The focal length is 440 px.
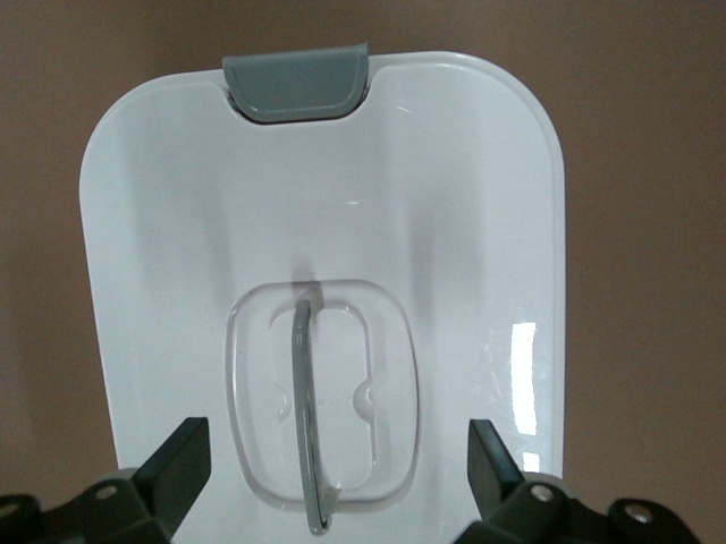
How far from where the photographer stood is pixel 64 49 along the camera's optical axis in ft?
1.157

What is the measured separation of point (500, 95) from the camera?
0.621 ft

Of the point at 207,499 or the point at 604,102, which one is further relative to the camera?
the point at 604,102

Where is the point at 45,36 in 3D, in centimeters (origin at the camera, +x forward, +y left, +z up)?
(35.2, 25.8, 19.4)

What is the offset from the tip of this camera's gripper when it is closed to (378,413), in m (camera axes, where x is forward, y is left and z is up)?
(0.058, -0.016, -0.007)

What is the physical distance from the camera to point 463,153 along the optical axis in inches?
7.66

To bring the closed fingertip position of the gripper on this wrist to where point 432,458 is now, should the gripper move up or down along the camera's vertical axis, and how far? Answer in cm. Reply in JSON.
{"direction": "down", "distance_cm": 3.0}

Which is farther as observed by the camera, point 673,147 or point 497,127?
point 673,147

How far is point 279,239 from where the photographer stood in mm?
208

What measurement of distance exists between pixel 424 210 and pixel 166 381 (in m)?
0.158

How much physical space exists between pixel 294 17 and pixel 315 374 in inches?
10.90

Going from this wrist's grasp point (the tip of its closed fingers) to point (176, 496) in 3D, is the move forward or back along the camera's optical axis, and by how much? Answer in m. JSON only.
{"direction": "back", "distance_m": 0.039}

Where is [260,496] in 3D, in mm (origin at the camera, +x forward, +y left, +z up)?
(236, 57, -119)

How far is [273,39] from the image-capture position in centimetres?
34.0

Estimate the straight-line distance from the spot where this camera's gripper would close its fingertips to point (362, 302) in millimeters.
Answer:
70

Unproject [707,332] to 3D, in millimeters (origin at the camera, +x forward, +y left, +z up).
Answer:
(348, -273, -45)

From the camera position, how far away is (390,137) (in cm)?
19.6

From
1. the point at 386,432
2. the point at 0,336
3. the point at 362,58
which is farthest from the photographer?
the point at 0,336

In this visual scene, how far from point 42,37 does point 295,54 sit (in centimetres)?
29.9

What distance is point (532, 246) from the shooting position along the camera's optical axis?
7.86 inches

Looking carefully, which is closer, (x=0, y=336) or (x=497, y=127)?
(x=497, y=127)

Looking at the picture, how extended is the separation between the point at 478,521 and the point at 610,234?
1.039 ft

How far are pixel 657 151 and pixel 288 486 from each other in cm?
35.0

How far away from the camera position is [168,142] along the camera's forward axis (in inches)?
8.01

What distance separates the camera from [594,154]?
33.5cm

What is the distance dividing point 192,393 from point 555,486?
183 mm

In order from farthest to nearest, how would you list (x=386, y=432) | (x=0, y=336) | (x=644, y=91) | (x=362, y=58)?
(x=0, y=336), (x=644, y=91), (x=386, y=432), (x=362, y=58)
